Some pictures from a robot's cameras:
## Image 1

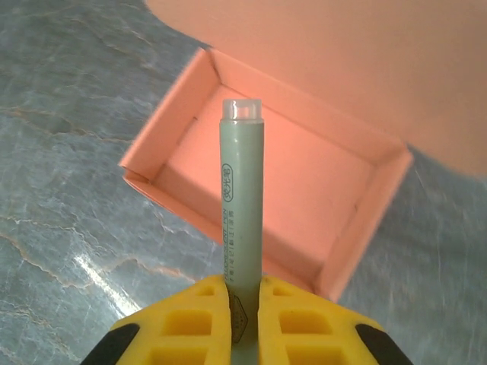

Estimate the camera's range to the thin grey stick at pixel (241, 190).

2.9 in

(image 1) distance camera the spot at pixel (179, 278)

8.5 in

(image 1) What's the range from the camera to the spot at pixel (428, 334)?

7.6 in

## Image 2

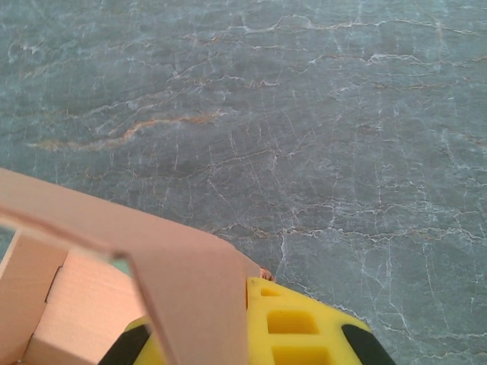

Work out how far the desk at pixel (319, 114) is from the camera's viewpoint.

9.4 in

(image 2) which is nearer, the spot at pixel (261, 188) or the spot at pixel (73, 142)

The spot at pixel (261, 188)

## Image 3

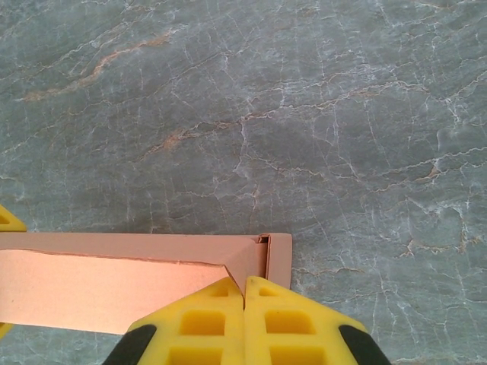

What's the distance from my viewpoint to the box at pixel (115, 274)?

4.4 in

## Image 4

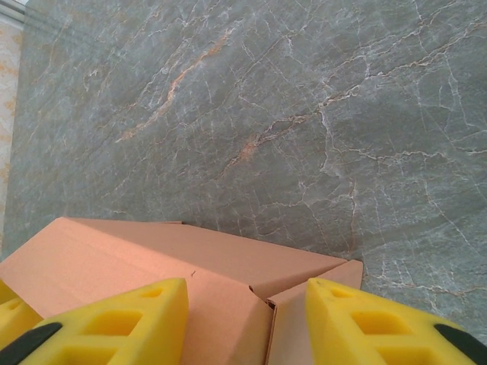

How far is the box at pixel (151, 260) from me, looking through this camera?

4.7 in

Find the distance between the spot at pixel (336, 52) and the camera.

7.5 in

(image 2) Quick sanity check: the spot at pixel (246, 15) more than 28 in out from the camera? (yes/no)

No

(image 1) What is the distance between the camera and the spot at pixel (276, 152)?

9.0 in

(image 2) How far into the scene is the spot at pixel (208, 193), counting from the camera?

9.0 in

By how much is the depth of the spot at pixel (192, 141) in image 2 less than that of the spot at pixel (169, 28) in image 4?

2.0 in

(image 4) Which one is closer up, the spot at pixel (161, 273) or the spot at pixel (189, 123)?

The spot at pixel (161, 273)

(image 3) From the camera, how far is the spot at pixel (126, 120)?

10.3 in

